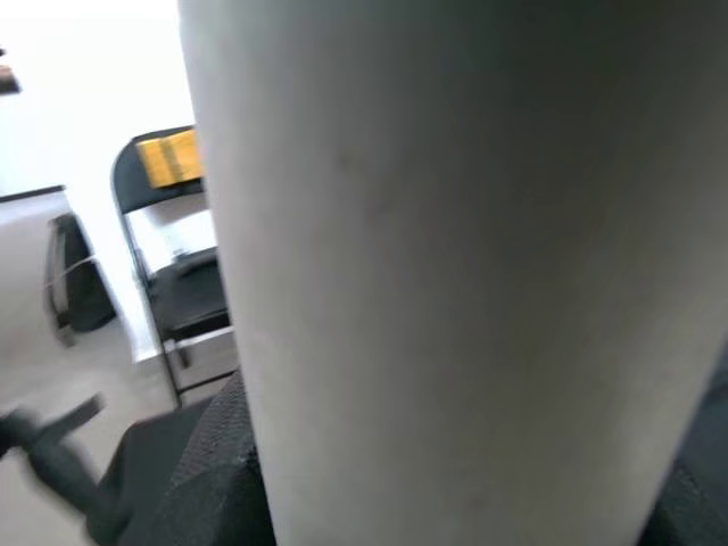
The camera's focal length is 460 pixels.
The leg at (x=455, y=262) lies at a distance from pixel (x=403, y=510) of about 3.4 centimetres.
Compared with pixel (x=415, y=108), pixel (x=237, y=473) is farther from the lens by 2.6 centimetres.
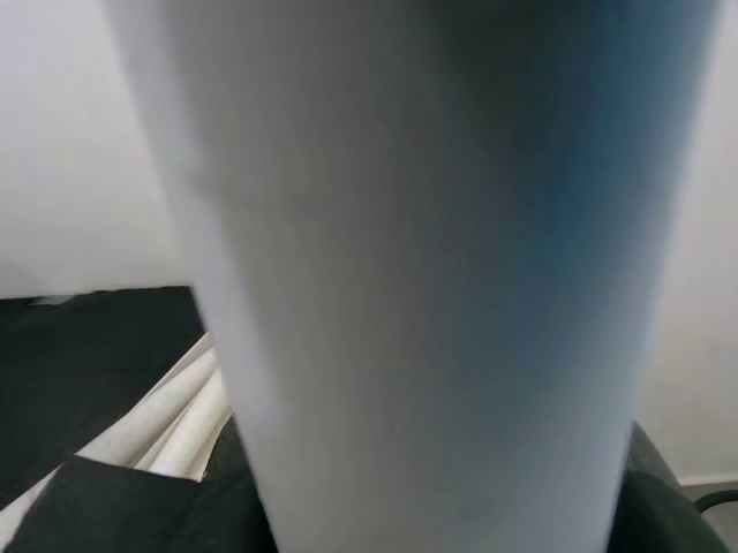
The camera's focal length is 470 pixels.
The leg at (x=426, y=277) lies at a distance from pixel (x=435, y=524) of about 3.6 centimetres.
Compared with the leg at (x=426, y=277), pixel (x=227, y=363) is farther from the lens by 2.1 centimetres.
